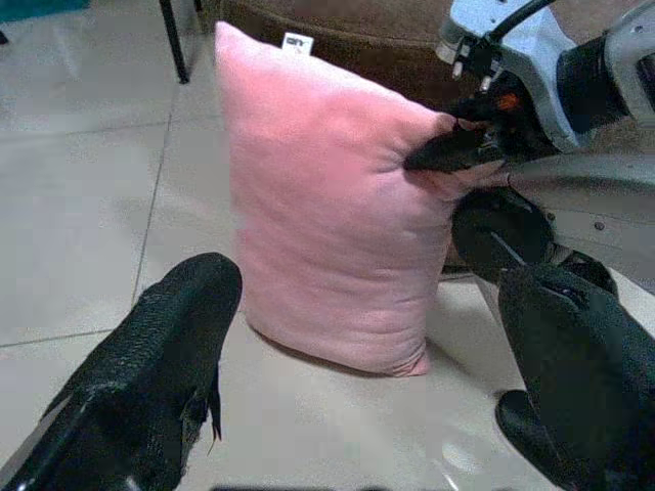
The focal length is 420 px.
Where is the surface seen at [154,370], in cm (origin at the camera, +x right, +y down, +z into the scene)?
(-2.7, 1.9, 6.3)

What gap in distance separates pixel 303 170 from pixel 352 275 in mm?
125

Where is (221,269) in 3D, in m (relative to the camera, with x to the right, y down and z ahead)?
(-0.023, 0.005, 0.085)

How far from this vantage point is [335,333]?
1.676 ft

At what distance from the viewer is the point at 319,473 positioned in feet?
1.608

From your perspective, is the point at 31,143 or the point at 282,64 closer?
the point at 282,64

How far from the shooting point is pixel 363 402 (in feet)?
1.781

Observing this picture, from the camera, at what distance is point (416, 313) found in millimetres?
479

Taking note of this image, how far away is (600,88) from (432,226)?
174mm

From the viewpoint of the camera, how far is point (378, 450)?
1.668ft

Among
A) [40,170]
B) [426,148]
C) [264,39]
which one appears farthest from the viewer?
[40,170]

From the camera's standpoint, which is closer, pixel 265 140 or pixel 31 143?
pixel 265 140

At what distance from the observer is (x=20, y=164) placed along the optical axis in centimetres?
86.9

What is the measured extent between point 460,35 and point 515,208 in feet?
0.482

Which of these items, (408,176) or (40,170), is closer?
(408,176)

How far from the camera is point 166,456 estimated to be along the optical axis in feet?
0.226

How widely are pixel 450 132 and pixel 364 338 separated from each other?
27.8cm

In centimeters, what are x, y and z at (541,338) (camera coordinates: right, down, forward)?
(4.0, 1.9, 8.2)

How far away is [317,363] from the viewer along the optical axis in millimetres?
578

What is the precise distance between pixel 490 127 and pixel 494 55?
2.28 inches

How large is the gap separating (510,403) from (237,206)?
0.421m

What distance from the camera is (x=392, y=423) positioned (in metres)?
0.528

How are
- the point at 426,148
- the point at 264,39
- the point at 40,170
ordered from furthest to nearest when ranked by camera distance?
1. the point at 40,170
2. the point at 264,39
3. the point at 426,148
